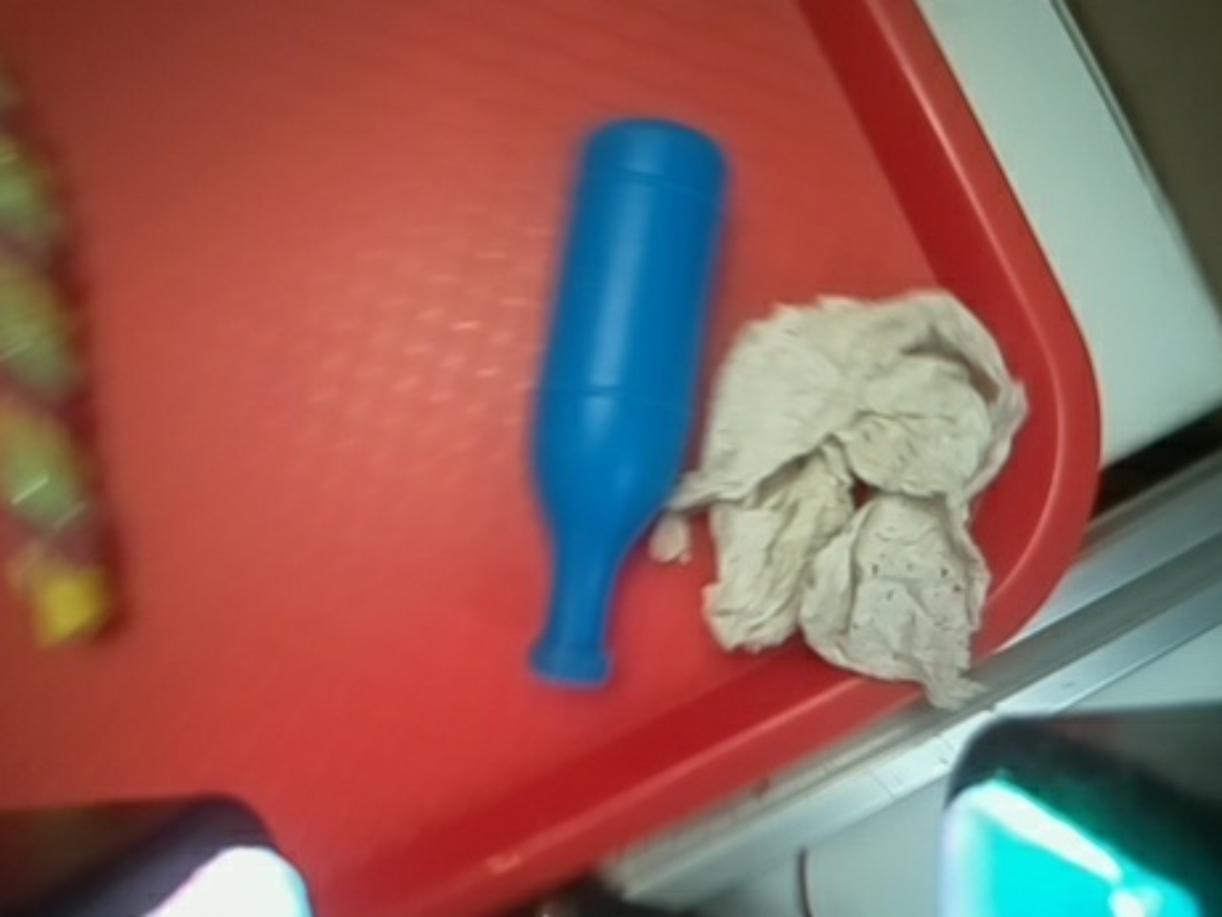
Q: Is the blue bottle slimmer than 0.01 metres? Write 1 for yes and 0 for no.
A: 0
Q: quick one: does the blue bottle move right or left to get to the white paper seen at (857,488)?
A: right
